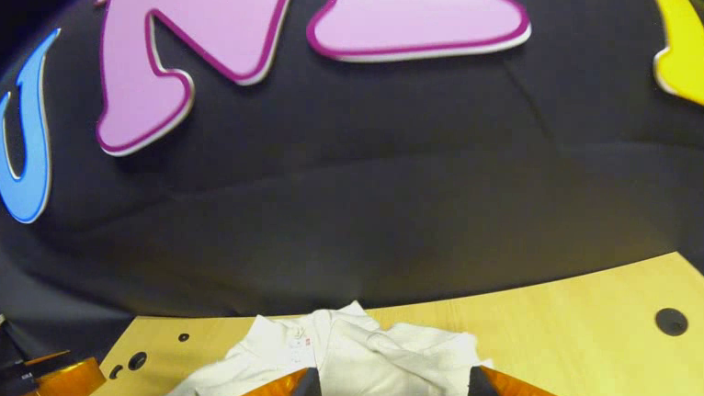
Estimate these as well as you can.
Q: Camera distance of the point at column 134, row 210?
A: 0.261 m or so.
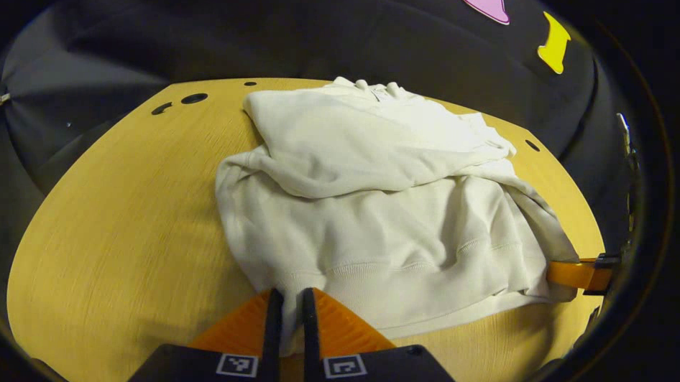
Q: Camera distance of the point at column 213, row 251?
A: 0.149 m or so.
